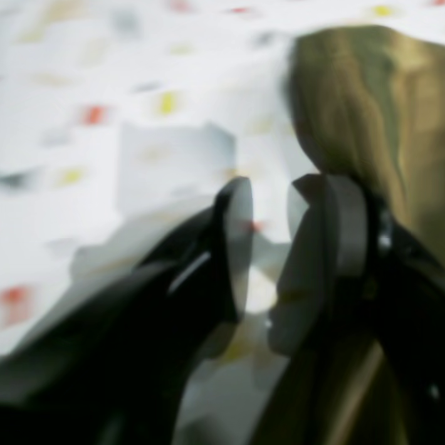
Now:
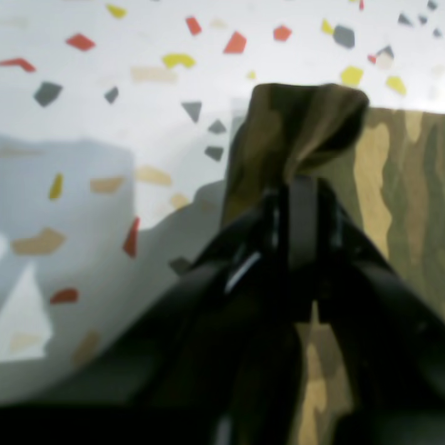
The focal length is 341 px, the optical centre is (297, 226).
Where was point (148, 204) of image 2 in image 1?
[242, 118]
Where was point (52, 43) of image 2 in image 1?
out of view
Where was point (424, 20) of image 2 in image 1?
out of view
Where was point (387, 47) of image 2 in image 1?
out of view
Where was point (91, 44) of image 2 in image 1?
out of view
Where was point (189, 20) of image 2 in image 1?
out of view
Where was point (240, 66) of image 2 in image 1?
out of view
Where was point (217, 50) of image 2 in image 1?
out of view
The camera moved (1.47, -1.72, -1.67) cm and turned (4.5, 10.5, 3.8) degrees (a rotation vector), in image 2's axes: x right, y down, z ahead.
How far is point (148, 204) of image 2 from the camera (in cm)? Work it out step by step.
Match in image 1: (242, 118)
Lens distortion: small
Corrected for the turn = (242, 118) rotated by (-4.5, -10.5, -3.8) degrees = (171, 148)
Shift in y = 148 - 204 = -56 px
Pixels from centre = 148 - 226 = -78 px
Depth = (focal length * move down - pixels from centre * move ahead) / shift = (341 * (-1.72) - (-78) * (-1.67)) / (-56) = (-586.52 - 130.26) / (-56) = -716.78 / (-56) = 12.8 cm
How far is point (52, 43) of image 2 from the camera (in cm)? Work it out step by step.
Match in image 1: out of view, so can't triangulate
Depth: about 13.1 cm
